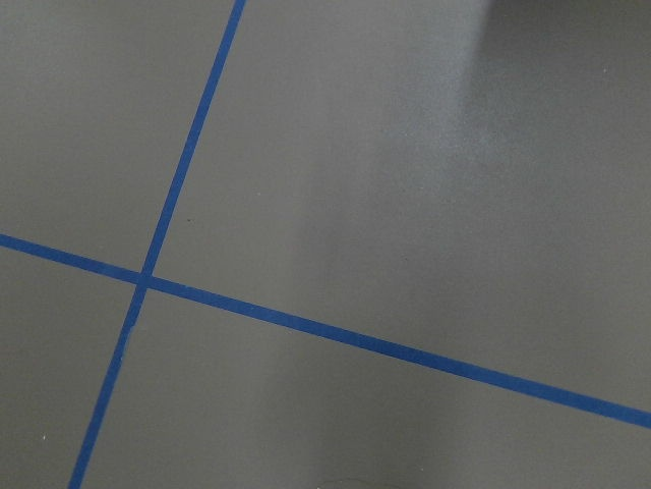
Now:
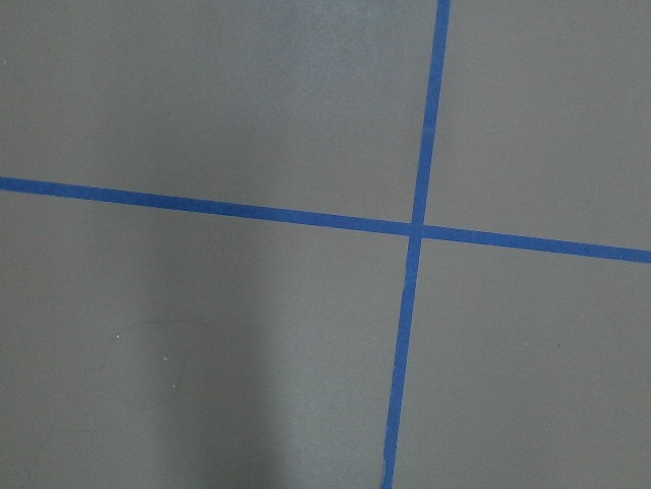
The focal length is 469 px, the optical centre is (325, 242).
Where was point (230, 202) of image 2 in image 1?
[459, 361]
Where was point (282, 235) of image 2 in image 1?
[514, 409]
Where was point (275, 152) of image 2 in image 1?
[514, 314]
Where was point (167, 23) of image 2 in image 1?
[415, 172]
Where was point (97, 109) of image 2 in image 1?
[334, 245]
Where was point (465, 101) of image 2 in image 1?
out of view
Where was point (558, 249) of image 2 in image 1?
out of view
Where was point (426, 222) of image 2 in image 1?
out of view
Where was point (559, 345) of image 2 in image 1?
out of view
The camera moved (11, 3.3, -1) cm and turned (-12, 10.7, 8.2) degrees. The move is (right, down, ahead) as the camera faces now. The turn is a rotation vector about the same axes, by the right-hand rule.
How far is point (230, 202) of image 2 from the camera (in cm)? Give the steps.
Same point in image 1: (459, 361)
Lens distortion: small
Corrected for the turn = (459, 361) rotated by (12, -10.7, -8.2) degrees = (374, 245)
Disparity in x = 374 - 230 = 144 px
Pixels from centre = 374 - 325 = 49 px
Depth = (focal length · move right - pixels from centre · move ahead) / disparity = (469 · 11 - 49 · (-1)) / 144 = (5159 - (-49)) / 144 = 5208 / 144 = 36.2 cm
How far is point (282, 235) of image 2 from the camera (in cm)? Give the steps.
Same point in image 1: (514, 409)
Lens distortion: small
Corrected for the turn = (514, 409) rotated by (12, -10.7, -8.2) degrees = (425, 279)
Disparity in x = 425 - 282 = 143 px
Pixels from centre = 425 - 325 = 100 px
Depth = (focal length · move right - pixels from centre · move ahead) / disparity = (469 · 11 - 100 · (-1)) / 143 = (5159 - (-100)) / 143 = 5259 / 143 = 36.8 cm
